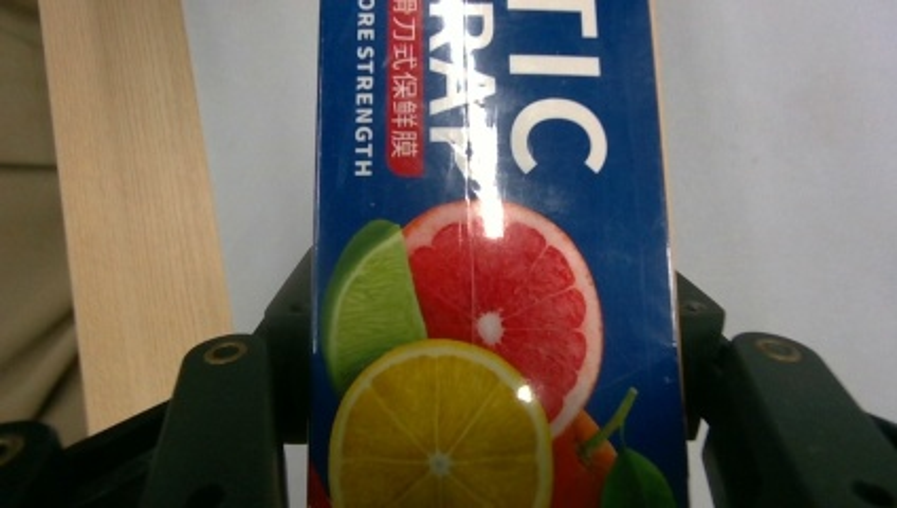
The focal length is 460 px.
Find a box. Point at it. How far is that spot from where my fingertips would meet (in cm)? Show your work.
Where the fingertips would meet: at (484, 280), depth: about 11.2 cm
Box: at (496, 401), depth: about 6.8 cm
Ahead = object depth - fingertip depth = 6.8 - 11.2 = -4.4 cm
Right of the fingertips: about -0.2 cm
Down from the fingertips: about 1.5 cm
Distance = sqrt(ahead^2 + right^2 + down^2) = sqrt((-4.4)^2 + (-0.2)^2 + 1.5^2) = 4.7 cm
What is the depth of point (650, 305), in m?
0.07
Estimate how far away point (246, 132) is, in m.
0.17
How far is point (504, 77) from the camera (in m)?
0.08
